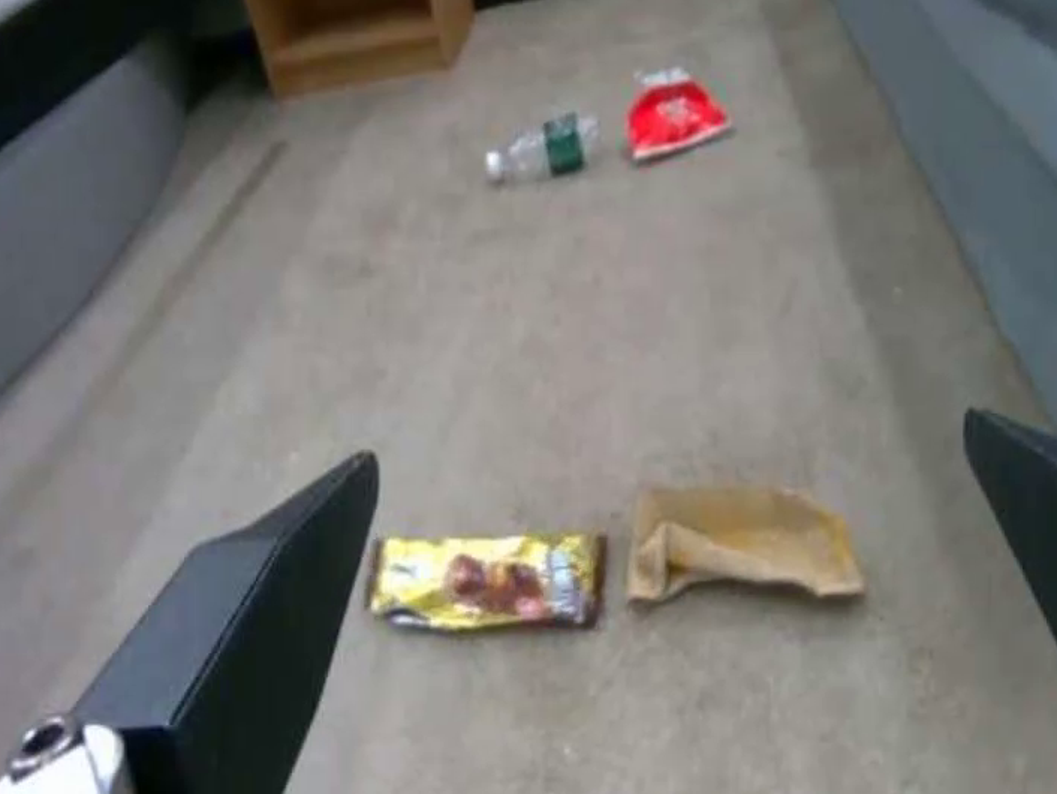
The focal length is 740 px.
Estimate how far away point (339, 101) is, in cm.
152.7
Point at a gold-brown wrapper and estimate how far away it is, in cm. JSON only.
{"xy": [487, 579], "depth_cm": 62.3}
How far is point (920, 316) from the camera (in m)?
0.790
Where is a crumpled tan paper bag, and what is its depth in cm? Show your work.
Position in the image: (743, 541)
Opposite edges: (632, 545), (850, 540)
Span in pixels = √((850 - 632)² + (545 - 540)²) = 218 px
Real span ≈ 16.6 cm
Distance from the camera = focal length × real span / span in pixels = 740 × 16.6 / 218 = 56.3 cm
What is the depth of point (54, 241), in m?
1.055
